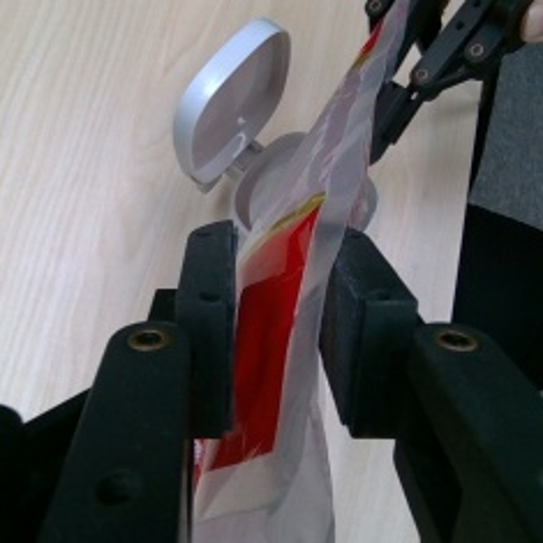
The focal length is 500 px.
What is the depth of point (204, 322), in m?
0.08
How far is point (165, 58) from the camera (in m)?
0.41
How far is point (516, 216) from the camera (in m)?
1.06
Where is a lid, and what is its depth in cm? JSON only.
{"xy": [229, 98], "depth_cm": 22.4}
